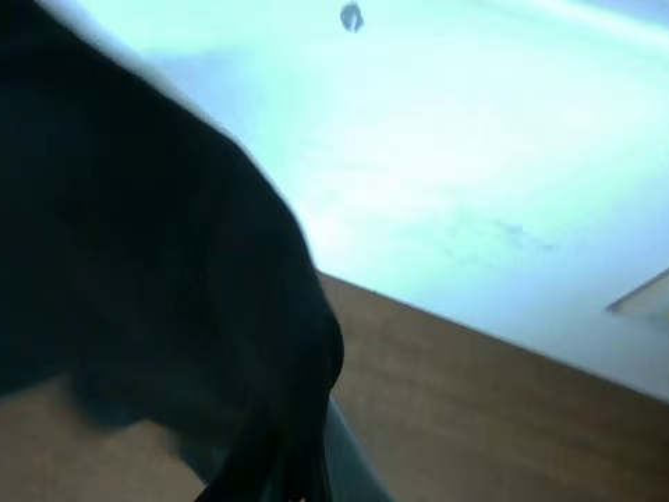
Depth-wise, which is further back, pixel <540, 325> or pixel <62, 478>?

Pixel <540, 325>.

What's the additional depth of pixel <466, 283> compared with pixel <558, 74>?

Approximately 212 millimetres.

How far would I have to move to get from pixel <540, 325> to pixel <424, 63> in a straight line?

Approximately 361 millimetres.

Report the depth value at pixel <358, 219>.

Approximately 495 millimetres.

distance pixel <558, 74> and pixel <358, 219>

Approximately 232 millimetres.

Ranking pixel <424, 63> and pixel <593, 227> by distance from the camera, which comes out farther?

Pixel <593, 227>.

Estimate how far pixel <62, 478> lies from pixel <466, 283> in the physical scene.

Approximately 463 millimetres.

